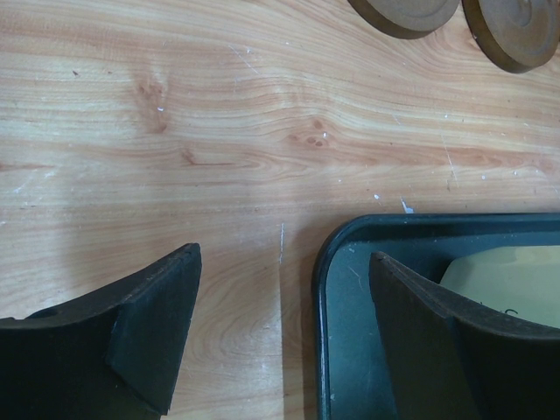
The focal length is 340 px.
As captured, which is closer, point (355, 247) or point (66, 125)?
point (66, 125)

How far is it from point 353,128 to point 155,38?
0.12m

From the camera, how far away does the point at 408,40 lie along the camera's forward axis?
0.23 metres

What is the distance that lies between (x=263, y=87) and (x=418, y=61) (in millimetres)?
122

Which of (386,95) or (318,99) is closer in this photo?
(318,99)

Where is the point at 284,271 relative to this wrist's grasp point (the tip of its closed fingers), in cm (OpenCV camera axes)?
(0.0, 1.3, 3.8)

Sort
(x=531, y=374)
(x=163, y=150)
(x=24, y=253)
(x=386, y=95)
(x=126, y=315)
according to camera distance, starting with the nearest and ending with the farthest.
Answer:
(x=531, y=374), (x=126, y=315), (x=24, y=253), (x=163, y=150), (x=386, y=95)

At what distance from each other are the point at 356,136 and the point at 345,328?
0.380 ft

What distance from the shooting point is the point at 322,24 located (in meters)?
0.21

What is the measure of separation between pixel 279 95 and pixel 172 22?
0.213ft

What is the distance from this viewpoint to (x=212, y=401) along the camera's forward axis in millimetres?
167

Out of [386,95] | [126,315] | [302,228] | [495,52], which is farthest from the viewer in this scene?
[495,52]

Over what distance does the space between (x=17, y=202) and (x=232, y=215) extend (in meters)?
0.09

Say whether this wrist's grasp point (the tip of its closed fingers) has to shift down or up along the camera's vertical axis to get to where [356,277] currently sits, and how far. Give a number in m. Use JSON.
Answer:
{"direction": "down", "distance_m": 0.020}

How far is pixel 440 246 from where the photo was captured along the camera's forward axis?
0.23 m

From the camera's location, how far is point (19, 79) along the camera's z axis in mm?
143

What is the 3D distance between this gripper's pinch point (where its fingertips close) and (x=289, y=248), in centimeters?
4.0

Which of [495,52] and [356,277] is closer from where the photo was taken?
[356,277]

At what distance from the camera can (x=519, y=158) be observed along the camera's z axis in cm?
27.8

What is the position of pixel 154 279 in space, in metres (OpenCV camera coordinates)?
(-0.039, 0.020, 0.101)

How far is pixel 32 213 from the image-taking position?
0.465 feet

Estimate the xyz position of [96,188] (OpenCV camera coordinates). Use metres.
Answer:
(-0.085, -0.011, 0.152)

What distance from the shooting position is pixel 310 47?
20.2cm

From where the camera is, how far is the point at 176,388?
16.1cm

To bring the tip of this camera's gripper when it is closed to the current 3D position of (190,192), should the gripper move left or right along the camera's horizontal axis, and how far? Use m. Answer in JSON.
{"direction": "left", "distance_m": 0.046}

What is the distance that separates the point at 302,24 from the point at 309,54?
0.061ft

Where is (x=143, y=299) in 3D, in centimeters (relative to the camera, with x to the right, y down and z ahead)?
(-3.8, 2.3, 9.1)
